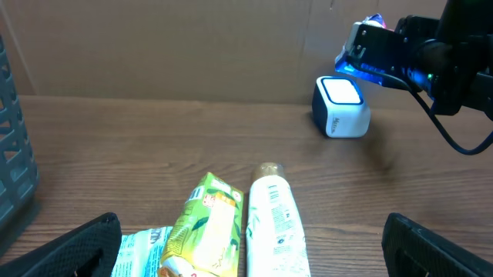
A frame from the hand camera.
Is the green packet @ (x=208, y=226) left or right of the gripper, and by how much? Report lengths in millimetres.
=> I'd say 37 mm left.
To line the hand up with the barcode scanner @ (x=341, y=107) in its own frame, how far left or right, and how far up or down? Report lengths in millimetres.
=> Shift 180 mm right and 84 mm down.
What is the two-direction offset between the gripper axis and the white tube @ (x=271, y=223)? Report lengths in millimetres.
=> Move 26 mm right and 120 mm down.
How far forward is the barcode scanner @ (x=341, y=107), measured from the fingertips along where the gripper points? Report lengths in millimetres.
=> I'd say 386 mm.
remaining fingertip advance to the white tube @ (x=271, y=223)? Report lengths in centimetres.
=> About 12 cm.
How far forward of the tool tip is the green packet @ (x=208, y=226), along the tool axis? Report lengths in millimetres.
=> Around 109 mm forward.
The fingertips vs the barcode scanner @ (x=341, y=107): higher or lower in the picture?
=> In the picture, the fingertips appear lower than the barcode scanner @ (x=341, y=107).
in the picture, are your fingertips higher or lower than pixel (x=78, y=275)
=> The fingertips are higher in the picture.
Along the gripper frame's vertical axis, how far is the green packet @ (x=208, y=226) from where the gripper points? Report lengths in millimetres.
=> It's 110 mm down.
